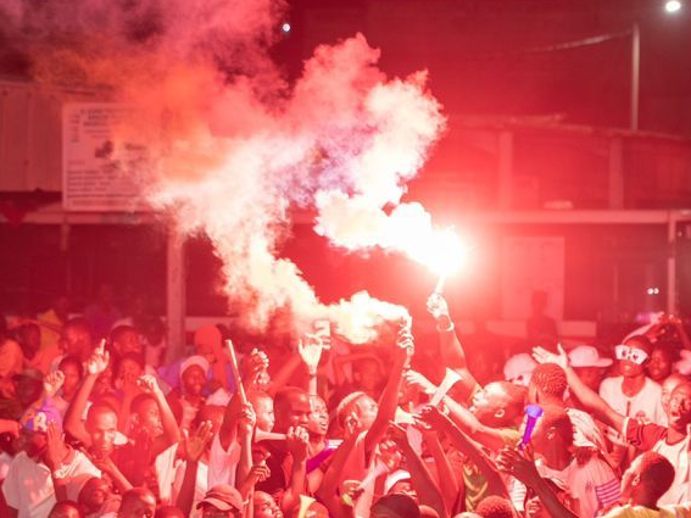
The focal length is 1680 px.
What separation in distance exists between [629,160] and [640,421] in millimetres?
14077

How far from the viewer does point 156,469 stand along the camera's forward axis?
12034 millimetres

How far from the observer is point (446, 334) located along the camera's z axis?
12097mm

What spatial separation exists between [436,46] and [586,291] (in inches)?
1151

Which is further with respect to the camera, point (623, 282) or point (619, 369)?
point (623, 282)

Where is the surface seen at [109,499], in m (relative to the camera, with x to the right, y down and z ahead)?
(-1.49, 1.51, 10.50)

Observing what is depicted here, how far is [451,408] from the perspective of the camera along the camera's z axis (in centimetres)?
1063

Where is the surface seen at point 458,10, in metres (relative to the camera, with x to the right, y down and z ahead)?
(3.22, -7.08, 48.37)

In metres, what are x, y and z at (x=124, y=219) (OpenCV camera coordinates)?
(-2.42, -0.43, 18.43)

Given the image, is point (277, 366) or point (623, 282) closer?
point (277, 366)

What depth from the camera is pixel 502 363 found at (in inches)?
634

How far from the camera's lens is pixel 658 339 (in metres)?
13.4

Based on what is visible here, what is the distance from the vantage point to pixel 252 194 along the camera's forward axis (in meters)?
16.2

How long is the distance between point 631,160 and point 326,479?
629 inches

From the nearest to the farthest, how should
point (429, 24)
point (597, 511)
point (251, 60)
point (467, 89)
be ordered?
point (597, 511) < point (251, 60) < point (467, 89) < point (429, 24)

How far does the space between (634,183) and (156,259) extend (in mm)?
9417

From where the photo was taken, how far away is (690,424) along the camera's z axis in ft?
35.3

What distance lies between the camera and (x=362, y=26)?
156ft

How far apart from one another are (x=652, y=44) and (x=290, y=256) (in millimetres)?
34536

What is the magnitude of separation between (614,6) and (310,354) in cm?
3973

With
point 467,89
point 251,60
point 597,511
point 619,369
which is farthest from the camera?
point 467,89

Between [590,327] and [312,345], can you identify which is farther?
[590,327]

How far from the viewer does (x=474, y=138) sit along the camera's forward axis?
68.1 ft
